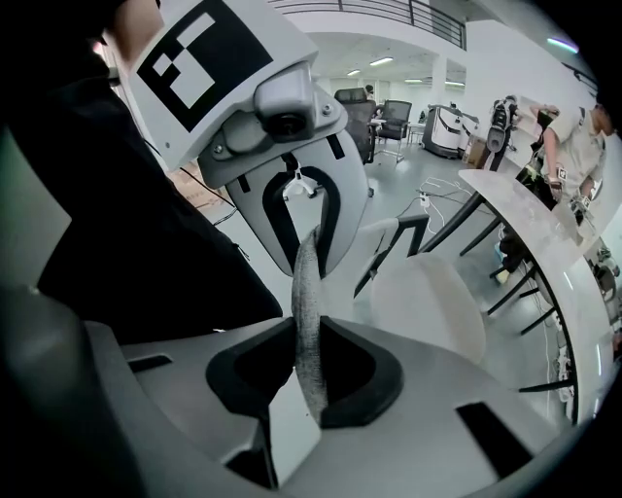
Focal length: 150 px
distance from camera to the surface at (275, 114)? Give it in millimeters. Answer: 64 mm
The surface at (213, 165) and the surface at (399, 210): which of them is farther from the lens? Answer: the surface at (399, 210)
How far is the surface at (285, 230) from me, looking through this camera? Give it in millimeters. Answer: 130 mm
Quick check: how far is the surface at (373, 176) from the surface at (285, 230)? Give it in millimeters. Answer: 2110 mm
The surface at (399, 210) is how far from the surface at (275, 114)? Give it in millimeters. Answer: 1574 mm
